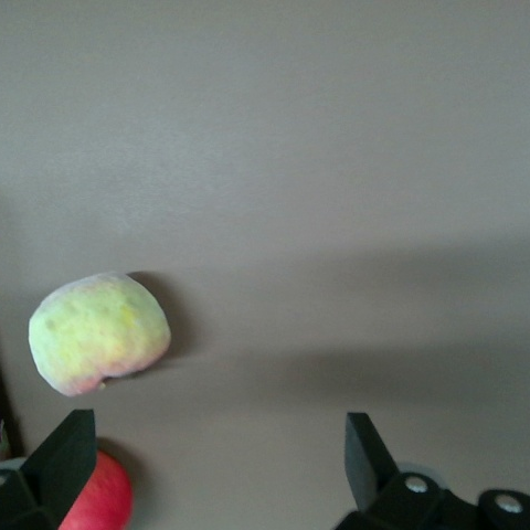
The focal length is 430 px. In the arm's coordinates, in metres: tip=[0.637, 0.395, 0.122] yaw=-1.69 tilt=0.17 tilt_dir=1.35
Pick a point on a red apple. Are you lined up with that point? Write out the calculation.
Red apple: pixel (101, 507)
Where the gripper would land: (266, 337)
Offset right in the image: about -0.100 m
Offset up in the image: about -0.102 m
Image right, in the arm's axes = (cos(yaw), sin(yaw)) = (cos(-1.69), sin(-1.69)) = (-0.119, -0.993)
Image up, in the arm's axes = (-sin(yaw), cos(yaw)) = (0.993, -0.119)
Move = offset right * image right + offset up * image up = -0.100 * (-0.119, -0.993) + (-0.102) * (0.993, -0.119) = (-0.089, 0.111) m
Target = tip + move = (0.637, 0.395) + (-0.089, 0.111) = (0.548, 0.506) m
Distance to move = sqrt((-0.089)^2 + 0.111^2) = 0.142 m
Lined up (within 0.02 m)? 0.142 >= 0.02, so no
